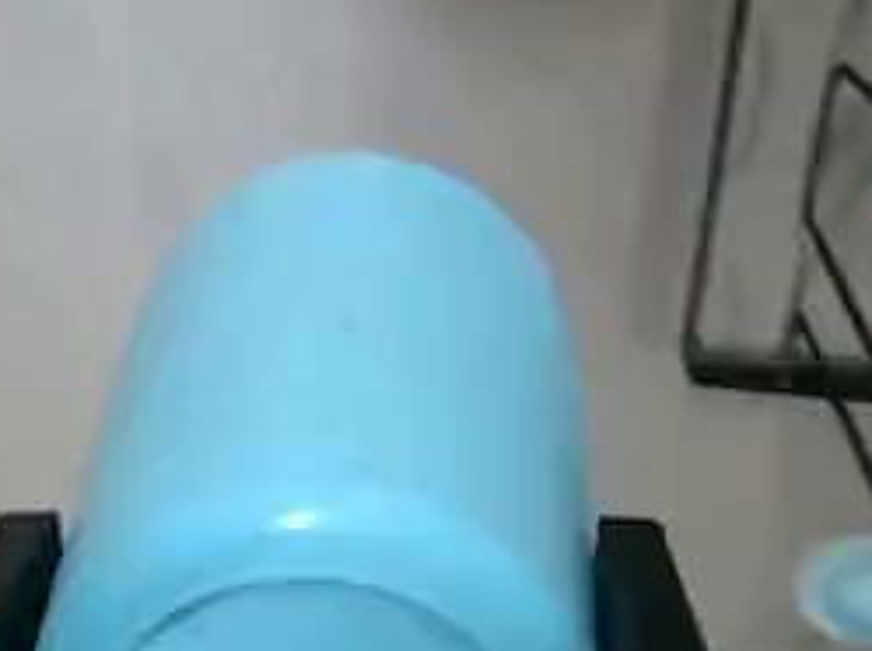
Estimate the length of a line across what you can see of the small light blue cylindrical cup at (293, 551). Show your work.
Physical size ≈ 5.2 cm
Edge pixels: (68, 551), (586, 551)
Size in pixels = 586 - 68 = 518 px
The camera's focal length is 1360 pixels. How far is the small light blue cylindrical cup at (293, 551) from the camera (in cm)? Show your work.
Depth = focal length · physical size / size in pixels = 1360 · 5.2 / 518 = 13.7 cm
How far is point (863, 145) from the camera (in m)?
0.36
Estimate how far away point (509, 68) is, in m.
0.36
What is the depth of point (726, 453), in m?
0.40
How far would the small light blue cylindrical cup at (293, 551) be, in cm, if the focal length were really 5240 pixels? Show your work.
Depth = focal length · physical size / size in pixels = 5240 · 5.2 / 518 = 52.6 cm
